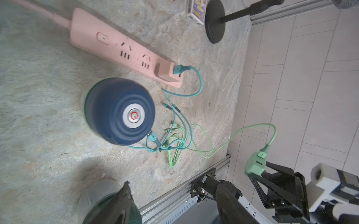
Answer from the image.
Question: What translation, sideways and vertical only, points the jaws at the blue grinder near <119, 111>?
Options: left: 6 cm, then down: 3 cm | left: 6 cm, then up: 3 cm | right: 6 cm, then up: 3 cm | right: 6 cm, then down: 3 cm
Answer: left: 6 cm, then up: 3 cm

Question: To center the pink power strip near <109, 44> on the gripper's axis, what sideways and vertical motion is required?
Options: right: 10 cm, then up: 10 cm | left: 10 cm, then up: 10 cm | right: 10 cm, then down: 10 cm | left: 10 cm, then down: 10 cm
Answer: left: 10 cm, then up: 10 cm

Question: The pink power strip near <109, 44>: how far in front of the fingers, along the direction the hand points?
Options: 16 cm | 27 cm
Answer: 16 cm

